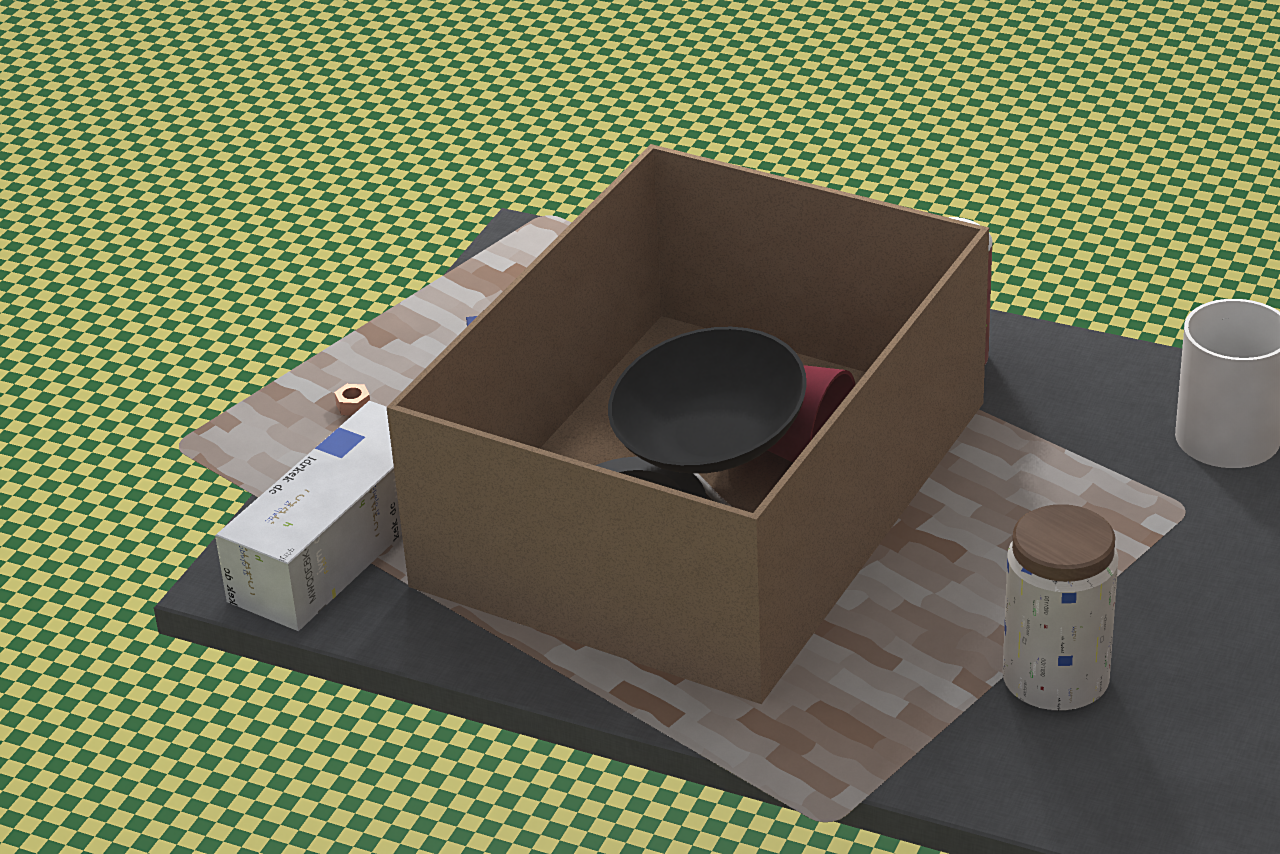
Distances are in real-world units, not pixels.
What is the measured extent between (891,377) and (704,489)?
186 mm

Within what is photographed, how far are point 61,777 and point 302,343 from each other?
31.32 inches

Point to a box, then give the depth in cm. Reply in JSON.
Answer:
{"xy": [315, 525], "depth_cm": 211.0}

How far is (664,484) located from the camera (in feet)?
7.249

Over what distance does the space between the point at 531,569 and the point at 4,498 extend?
57.04 inches

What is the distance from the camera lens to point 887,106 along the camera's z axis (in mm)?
3981

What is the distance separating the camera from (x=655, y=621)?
2036mm

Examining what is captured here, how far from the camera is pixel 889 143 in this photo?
390.2cm

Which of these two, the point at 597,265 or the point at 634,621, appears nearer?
the point at 634,621

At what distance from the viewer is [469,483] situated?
6.731 feet

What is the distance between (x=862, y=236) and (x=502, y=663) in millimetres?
466

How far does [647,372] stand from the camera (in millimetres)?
2218

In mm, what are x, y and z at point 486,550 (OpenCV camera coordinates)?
(-113, 91, 2084)

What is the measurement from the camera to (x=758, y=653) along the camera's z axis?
200.1 centimetres

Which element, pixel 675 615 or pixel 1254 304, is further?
pixel 1254 304

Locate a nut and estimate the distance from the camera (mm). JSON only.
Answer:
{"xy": [351, 398], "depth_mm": 2345}

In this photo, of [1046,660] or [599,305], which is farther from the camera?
[599,305]

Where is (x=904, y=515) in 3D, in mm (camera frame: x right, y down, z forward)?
(205, 68, 2194)

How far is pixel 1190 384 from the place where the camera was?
2202 millimetres
